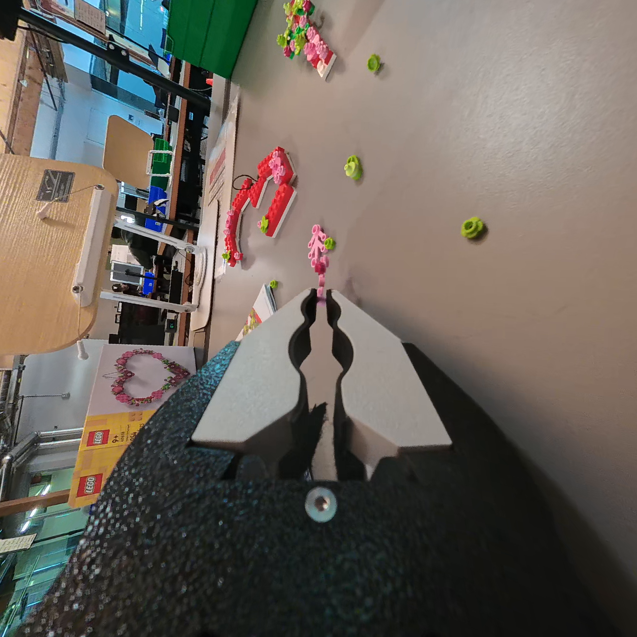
Guess how far the spot at 634,191 is from the lens. In metres, please. Return JSON.
=> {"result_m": 0.069}
What is the depth value of the spot at 17,601? In metres, please. Return JSON.
=> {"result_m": 4.313}
The spot at 188,257 — depth? In metres, please. Return JSON.
=> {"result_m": 1.587}
From the camera, how far is the spot at 295,186? In metres, please. Return JSON.
=> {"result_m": 0.230}
What is the direct line distance between the spot at 634,191 and the spot at 188,257? In metres, please. Return JSON.
=> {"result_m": 1.773}
What depth would a depth sensor at the camera report for the spot at 397,52? In metres, please. Return JSON.
=> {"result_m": 0.145}
